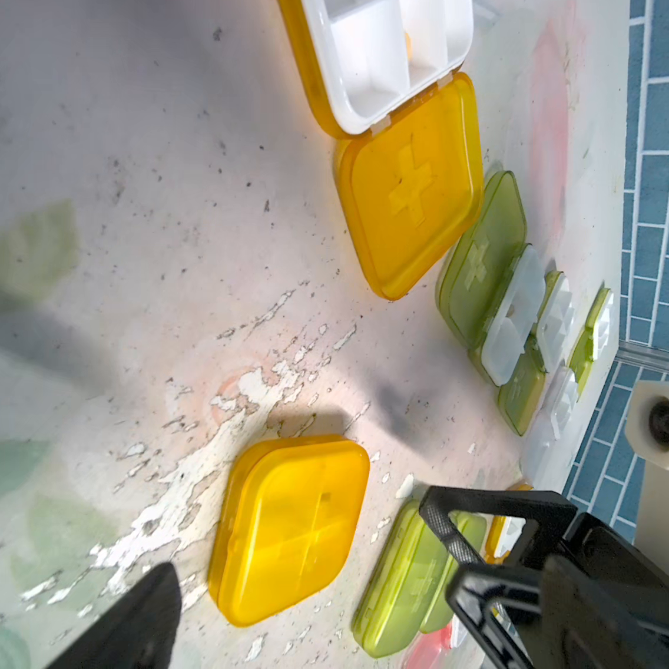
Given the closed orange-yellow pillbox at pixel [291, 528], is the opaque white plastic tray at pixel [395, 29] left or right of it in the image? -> right
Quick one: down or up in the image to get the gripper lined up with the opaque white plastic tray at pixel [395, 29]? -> up
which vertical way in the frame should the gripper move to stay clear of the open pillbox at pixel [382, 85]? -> down
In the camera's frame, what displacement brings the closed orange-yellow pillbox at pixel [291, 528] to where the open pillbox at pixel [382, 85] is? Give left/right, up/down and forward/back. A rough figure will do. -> right 4 centimetres / up 17 centimetres / back 2 centimetres
